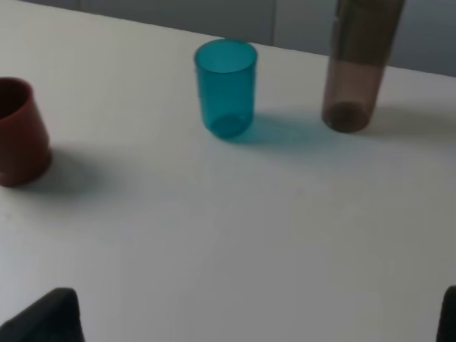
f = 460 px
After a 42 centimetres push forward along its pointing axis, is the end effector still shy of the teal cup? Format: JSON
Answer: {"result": false}
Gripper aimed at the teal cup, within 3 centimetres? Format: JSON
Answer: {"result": true}
